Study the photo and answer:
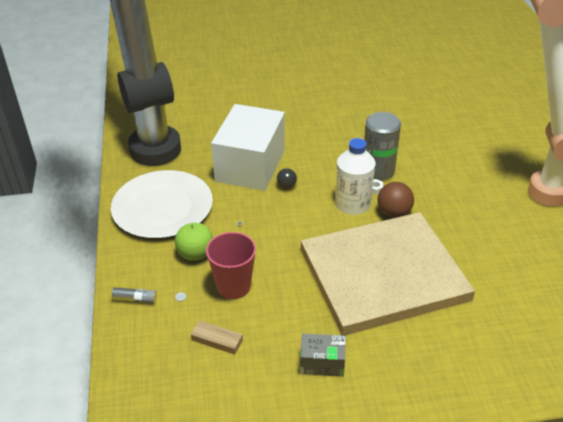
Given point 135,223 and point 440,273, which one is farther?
point 135,223

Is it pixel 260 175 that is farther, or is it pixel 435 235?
pixel 260 175

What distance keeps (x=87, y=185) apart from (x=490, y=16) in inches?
57.83

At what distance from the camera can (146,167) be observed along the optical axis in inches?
55.67

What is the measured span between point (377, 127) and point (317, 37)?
58.0 centimetres

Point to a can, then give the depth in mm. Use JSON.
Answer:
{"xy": [383, 142], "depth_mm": 1310}

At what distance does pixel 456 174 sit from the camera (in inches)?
54.71

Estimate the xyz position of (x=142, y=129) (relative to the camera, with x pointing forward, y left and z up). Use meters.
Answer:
(1.381, 0.271, 0.159)

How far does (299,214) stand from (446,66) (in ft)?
2.071

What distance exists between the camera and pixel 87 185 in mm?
2526

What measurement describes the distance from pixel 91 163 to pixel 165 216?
1.415 m

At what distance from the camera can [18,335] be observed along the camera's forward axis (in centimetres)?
203.4

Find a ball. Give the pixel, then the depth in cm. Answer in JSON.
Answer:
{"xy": [395, 200], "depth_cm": 125.2}

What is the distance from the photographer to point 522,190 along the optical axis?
53.26 inches

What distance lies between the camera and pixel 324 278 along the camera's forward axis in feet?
3.793

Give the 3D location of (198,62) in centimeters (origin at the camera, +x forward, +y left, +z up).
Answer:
(171.0, 20.1, 35.9)

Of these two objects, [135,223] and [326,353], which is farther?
[135,223]

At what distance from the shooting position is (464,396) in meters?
1.020

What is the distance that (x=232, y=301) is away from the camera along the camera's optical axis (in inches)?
45.42
